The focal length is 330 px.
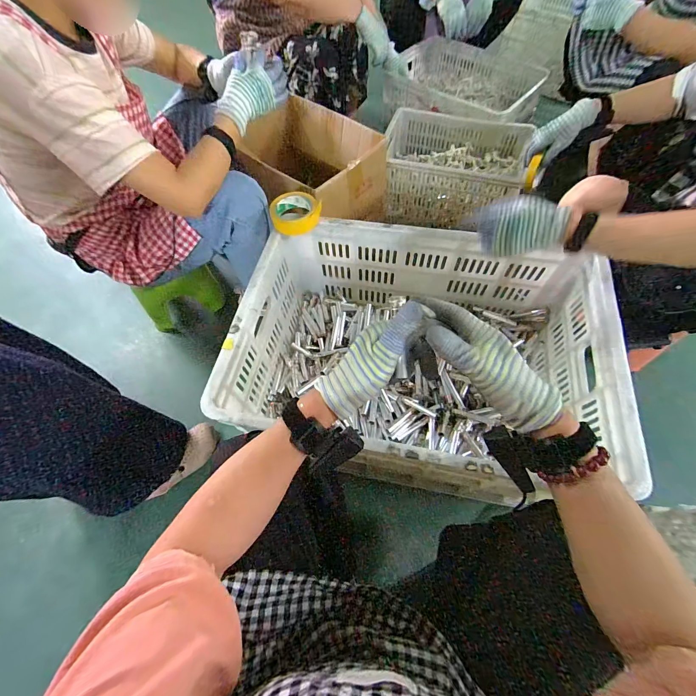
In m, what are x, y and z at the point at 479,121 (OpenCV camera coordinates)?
(0.439, -0.756, 1.106)

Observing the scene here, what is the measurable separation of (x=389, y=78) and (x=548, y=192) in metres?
0.727

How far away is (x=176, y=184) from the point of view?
615mm

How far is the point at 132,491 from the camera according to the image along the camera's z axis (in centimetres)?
74.4

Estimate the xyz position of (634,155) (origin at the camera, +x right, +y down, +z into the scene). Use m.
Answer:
(0.700, -0.469, 0.809)

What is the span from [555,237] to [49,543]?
128.2 cm

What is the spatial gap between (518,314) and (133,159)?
2.893 feet

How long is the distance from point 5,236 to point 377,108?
1422 millimetres

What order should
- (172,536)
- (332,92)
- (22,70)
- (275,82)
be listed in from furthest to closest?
(332,92), (275,82), (22,70), (172,536)

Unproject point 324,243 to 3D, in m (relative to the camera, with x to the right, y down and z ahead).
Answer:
(-0.056, -0.241, 0.767)

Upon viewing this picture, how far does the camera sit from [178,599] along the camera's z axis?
0.905 feet

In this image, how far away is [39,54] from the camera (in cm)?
48.6

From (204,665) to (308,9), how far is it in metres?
1.488

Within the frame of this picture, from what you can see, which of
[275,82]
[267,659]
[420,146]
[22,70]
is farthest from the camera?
[420,146]

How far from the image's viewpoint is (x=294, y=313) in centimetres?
87.3

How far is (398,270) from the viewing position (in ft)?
2.620

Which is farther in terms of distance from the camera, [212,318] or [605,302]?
[212,318]

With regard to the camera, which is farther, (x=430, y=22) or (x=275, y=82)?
(x=430, y=22)

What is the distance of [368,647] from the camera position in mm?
396

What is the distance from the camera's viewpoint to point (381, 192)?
993 millimetres

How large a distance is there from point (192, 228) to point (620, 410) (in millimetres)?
858

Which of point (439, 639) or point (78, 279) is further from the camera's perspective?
point (78, 279)

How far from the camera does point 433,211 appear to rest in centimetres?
111.9
